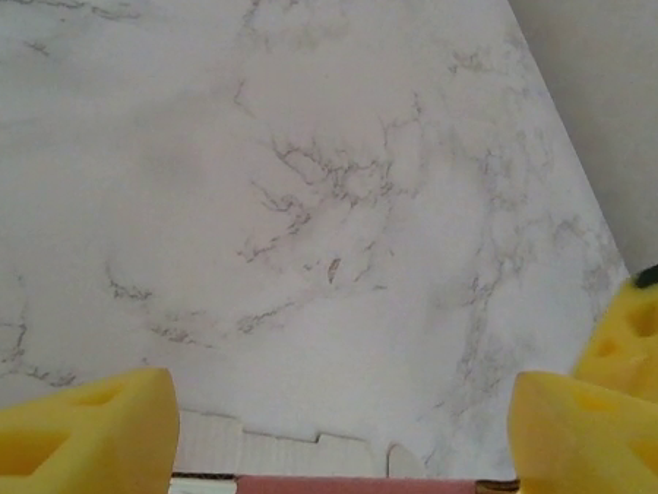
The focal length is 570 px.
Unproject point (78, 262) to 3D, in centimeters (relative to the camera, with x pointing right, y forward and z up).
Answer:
(-7.8, 18.0, -0.5)

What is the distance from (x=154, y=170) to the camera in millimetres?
208

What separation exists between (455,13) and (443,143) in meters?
0.141

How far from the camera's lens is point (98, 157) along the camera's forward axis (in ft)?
0.634

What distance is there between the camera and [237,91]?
0.249 meters

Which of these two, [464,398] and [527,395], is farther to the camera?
[464,398]

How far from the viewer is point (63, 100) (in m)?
0.189

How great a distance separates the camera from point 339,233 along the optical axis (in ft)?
0.906

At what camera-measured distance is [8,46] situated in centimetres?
17.9

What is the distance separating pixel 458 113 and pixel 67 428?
1.235 feet

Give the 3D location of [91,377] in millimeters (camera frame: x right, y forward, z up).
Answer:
(-72, 174, -39)

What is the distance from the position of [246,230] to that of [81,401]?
6.15 inches

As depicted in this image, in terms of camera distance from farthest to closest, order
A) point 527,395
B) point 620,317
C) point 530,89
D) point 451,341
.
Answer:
1. point 530,89
2. point 451,341
3. point 620,317
4. point 527,395

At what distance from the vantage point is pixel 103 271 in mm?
185

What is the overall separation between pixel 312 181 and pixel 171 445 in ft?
0.616

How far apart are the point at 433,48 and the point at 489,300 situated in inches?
7.15

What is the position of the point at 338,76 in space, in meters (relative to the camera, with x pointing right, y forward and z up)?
(0.005, 0.308, 0.093)

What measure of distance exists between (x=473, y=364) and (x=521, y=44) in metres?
0.359

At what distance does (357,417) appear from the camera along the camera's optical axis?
0.832 ft

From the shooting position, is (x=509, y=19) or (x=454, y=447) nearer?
(x=454, y=447)

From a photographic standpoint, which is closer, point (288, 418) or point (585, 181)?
point (288, 418)

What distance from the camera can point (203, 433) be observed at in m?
0.197

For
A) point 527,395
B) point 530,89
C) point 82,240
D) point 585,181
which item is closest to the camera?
point 527,395
